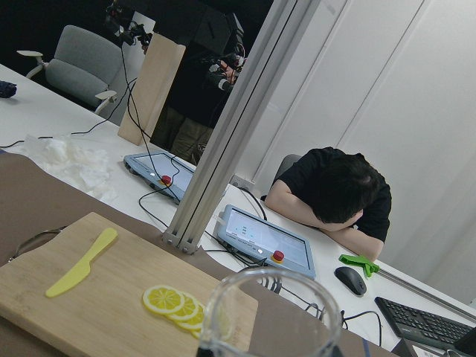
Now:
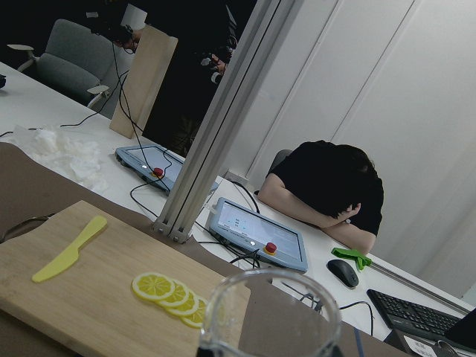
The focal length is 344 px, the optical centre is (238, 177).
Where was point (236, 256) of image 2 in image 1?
[244, 265]
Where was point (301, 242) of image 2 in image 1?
[309, 249]
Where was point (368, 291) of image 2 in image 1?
[376, 298]
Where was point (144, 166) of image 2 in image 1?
[152, 173]
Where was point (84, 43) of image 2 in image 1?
[92, 49]
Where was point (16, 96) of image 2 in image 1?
[26, 104]
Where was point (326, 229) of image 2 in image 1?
[334, 235]
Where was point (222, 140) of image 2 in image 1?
[231, 153]
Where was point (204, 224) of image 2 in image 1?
[211, 232]
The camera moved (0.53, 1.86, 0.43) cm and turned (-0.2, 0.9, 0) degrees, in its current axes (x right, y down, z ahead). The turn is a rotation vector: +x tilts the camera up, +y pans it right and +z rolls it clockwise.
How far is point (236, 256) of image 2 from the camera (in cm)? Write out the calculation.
Same point in image 1: (244, 265)
Lens distortion: small
Corrected for the turn = (244, 265) rotated by (0.2, -0.9, 0) degrees = (239, 264)
Parallax in y = 264 - 256 = 8 px, too small to triangulate
Depth ≈ 88.1 cm
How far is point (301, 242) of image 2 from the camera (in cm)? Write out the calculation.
Same point in image 1: (309, 249)
Lens distortion: small
Corrected for the turn = (309, 249) rotated by (0.2, -0.9, 0) degrees = (303, 248)
Parallax in y = 248 - 242 = 6 px, too small to triangulate
Depth ≈ 106.4 cm
